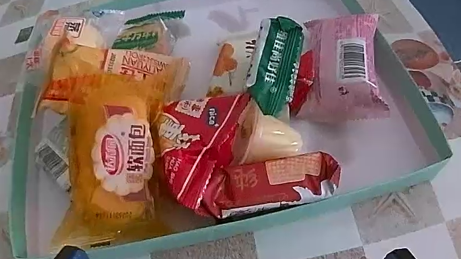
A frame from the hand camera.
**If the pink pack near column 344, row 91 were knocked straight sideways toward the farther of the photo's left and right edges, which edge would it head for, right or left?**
left

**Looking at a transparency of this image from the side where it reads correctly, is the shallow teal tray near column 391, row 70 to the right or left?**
right

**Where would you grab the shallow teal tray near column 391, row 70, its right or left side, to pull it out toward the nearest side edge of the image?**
right

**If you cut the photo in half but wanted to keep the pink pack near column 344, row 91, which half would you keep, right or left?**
right

